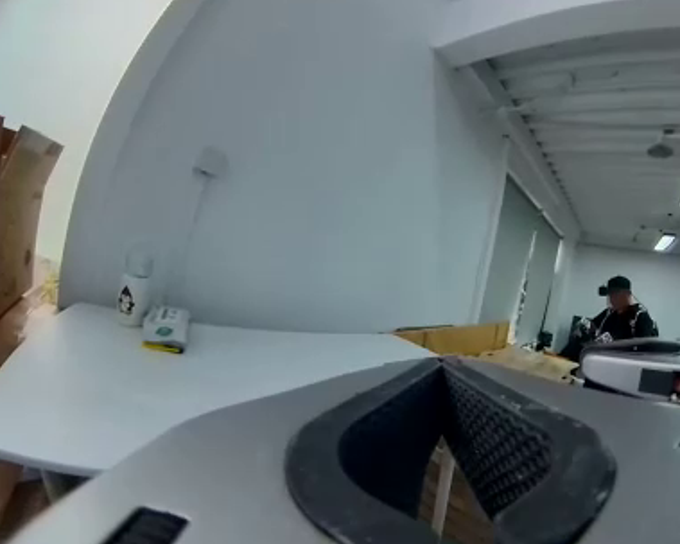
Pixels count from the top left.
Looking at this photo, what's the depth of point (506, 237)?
2547 millimeters
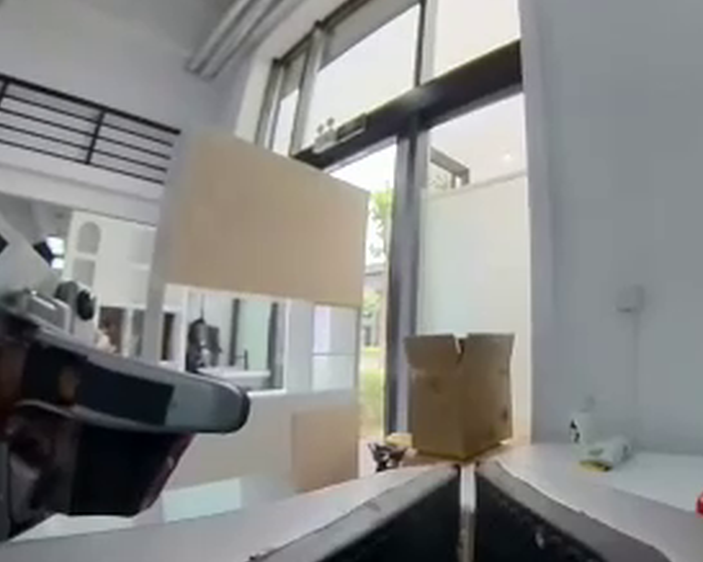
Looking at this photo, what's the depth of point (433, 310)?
2149 millimeters
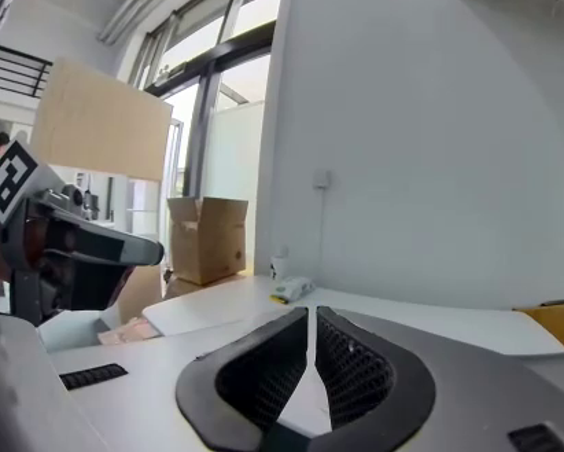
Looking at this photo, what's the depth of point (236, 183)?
1643 millimeters
